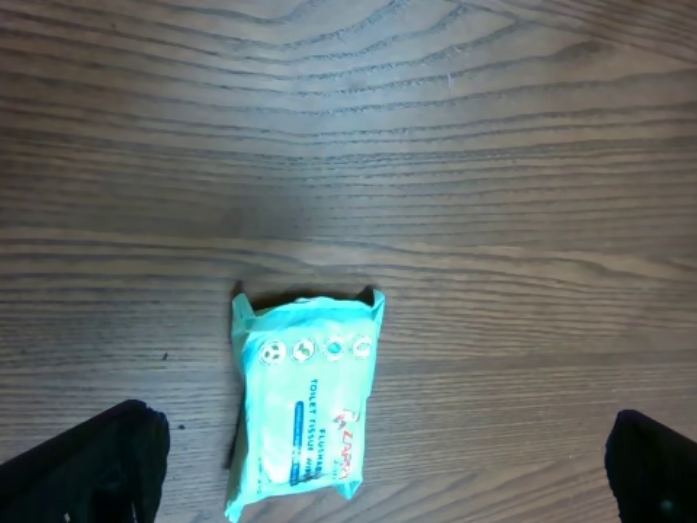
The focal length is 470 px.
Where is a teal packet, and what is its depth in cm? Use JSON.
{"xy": [304, 342], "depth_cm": 23.1}
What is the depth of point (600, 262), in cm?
30.7
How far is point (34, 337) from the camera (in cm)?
21.1
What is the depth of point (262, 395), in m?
0.23
